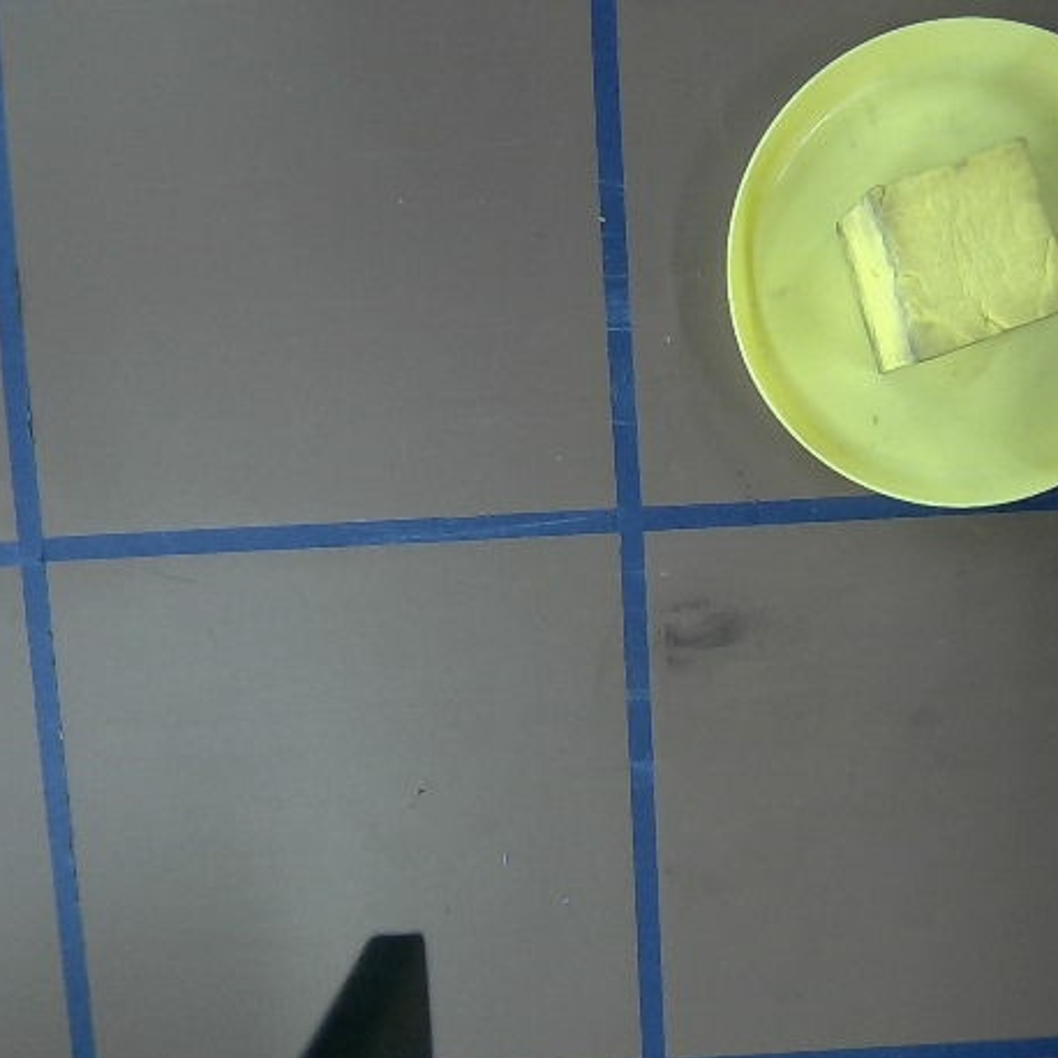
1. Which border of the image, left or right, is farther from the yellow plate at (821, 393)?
left
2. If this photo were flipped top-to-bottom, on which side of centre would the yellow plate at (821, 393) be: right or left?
right
